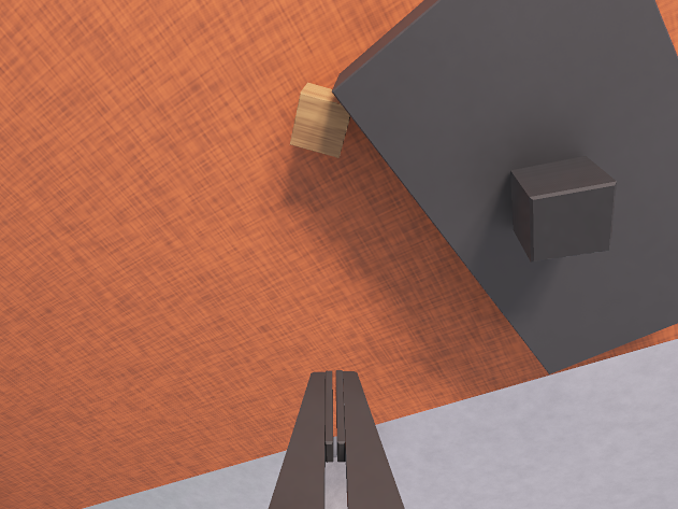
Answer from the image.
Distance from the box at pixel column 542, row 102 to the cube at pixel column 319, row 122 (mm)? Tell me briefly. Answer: Roughly 115 millimeters in a straight line.
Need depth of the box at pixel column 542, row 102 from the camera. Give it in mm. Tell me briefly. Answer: About 211 millimeters from the camera.
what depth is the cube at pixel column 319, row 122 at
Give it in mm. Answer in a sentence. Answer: It's roughly 247 millimeters from the lens.
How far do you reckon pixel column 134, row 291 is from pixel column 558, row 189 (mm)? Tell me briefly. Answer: About 327 millimeters, straight-line.
